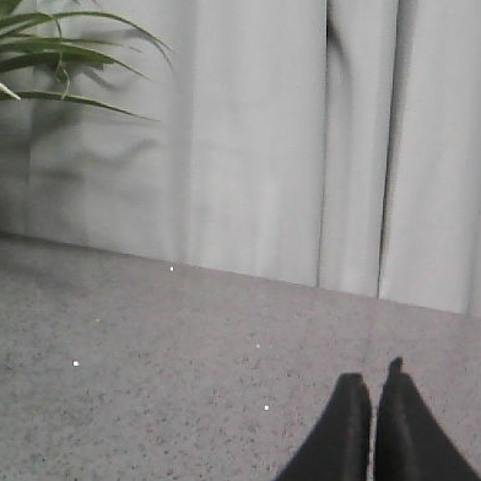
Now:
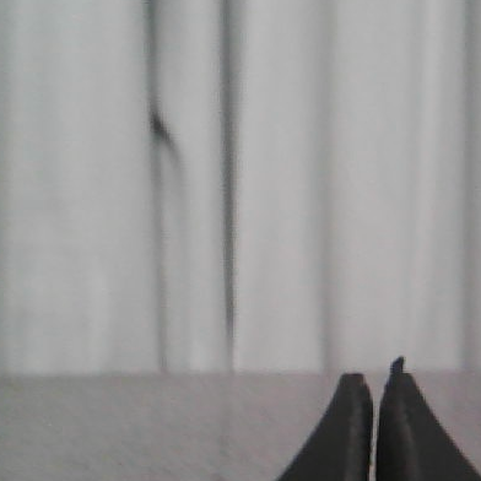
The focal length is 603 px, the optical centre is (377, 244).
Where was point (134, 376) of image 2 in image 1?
[290, 283]
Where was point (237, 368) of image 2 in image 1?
[384, 294]
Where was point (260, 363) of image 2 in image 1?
[405, 294]
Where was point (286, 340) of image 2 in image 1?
[434, 277]
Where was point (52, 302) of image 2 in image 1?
[227, 202]
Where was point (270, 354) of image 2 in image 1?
[416, 287]
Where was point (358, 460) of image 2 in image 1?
on the gripper
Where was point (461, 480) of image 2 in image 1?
on the gripper
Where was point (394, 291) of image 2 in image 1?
out of view
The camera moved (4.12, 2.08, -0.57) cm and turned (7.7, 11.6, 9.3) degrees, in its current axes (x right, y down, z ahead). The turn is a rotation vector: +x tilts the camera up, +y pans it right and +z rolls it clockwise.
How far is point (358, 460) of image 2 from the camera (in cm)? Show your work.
In image 1: it moves with the camera, so can't triangulate
Estimated depth ≈ 8.1 cm
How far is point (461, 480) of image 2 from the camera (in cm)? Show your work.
In image 1: it moves with the camera, so can't triangulate
Estimated depth ≈ 7.7 cm
